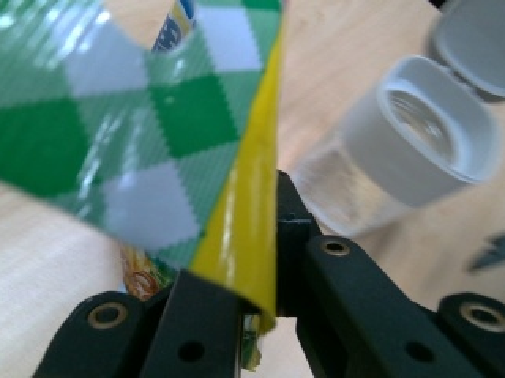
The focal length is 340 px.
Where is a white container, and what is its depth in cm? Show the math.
Location: (411, 148)
Edge pixels: (391, 71), (496, 169)
Size in the image = sqrt((496 - 391)^2 + (169 - 71)^2) = 144 px
True size: about 7.8 cm
Depth = focal length * true size / size in the image = 340 * 7.8 / 144 = 18.4 cm
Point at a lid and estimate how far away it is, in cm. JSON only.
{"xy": [491, 33], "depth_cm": 19.3}
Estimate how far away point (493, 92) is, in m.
0.206
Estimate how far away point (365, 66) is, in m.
0.361
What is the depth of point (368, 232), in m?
0.270
